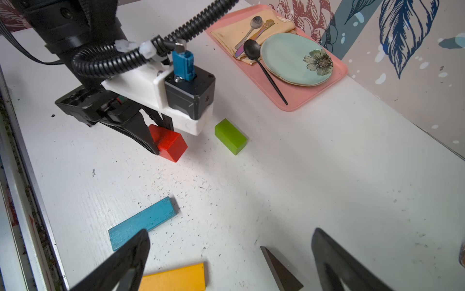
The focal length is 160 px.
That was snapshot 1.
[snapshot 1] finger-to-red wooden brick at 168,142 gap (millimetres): 158
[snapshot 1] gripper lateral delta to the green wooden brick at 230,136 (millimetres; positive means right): -5
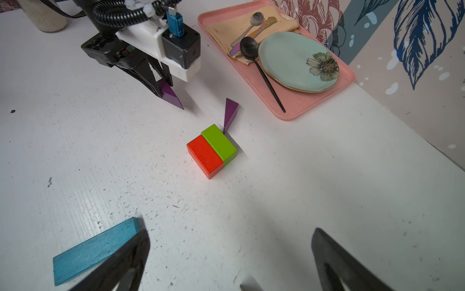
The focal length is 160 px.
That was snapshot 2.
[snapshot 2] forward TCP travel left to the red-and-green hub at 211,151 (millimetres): 163
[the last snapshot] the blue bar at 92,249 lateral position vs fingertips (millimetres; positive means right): -172
